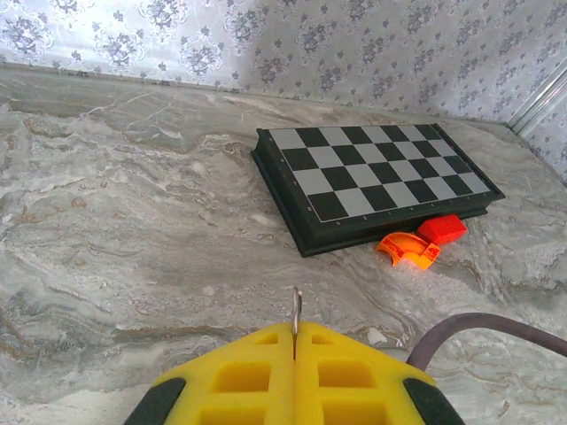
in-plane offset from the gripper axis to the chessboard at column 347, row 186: right 2.8 inches, down 3.5 inches
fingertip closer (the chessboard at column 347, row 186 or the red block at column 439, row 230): chessboard
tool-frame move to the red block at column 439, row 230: right 7.7 inches, down 5.8 inches, forward 13.3 inches
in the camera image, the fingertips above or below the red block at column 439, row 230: below
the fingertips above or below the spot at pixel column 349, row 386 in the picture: above
